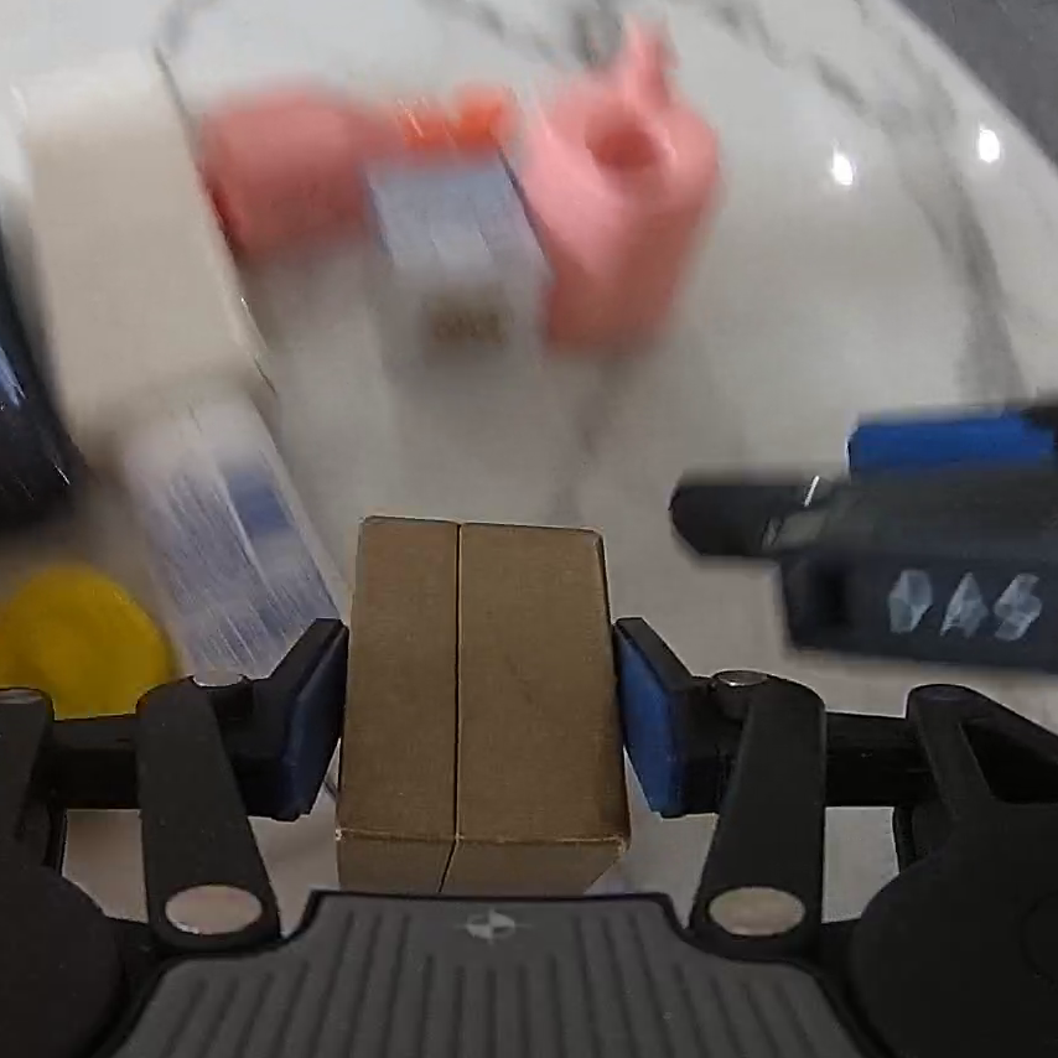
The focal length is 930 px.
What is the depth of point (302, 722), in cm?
10.7
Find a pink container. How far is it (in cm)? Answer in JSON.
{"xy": [618, 172], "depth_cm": 23.9}
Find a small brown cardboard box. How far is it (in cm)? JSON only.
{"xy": [481, 753], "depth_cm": 11.9}
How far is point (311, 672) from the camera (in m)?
0.116
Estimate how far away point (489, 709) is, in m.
0.123
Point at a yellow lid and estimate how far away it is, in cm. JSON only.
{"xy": [67, 636], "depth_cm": 20.4}
